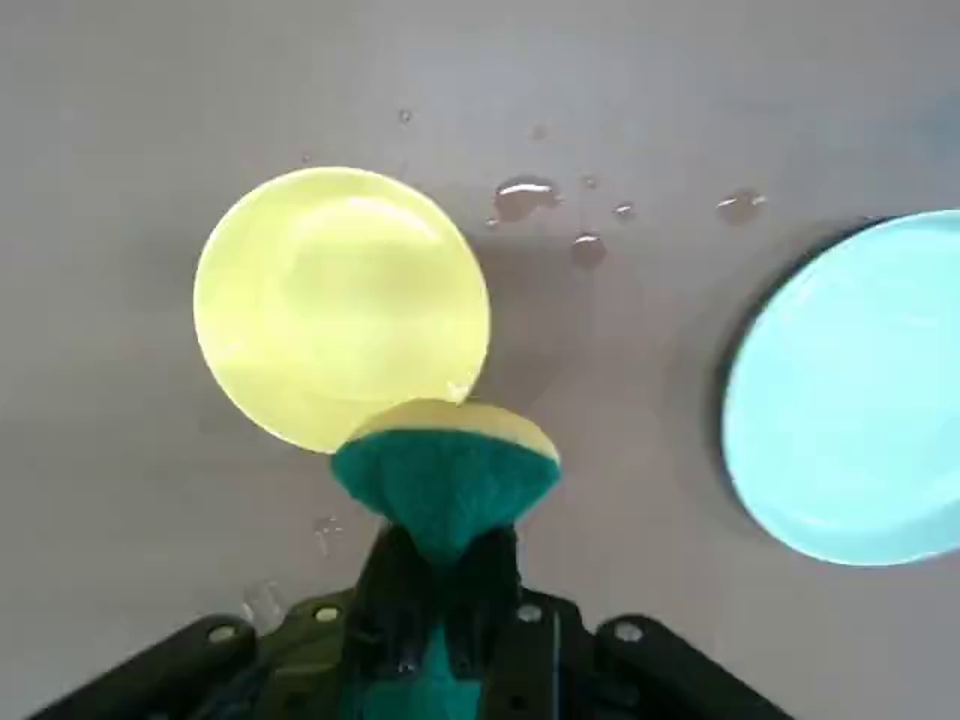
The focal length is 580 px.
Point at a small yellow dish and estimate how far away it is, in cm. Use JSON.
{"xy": [341, 306], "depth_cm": 27.3}
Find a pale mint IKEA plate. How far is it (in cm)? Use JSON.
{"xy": [842, 419], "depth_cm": 30.1}
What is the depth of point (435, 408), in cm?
14.6
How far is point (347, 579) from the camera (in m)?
0.323
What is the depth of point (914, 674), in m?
0.354
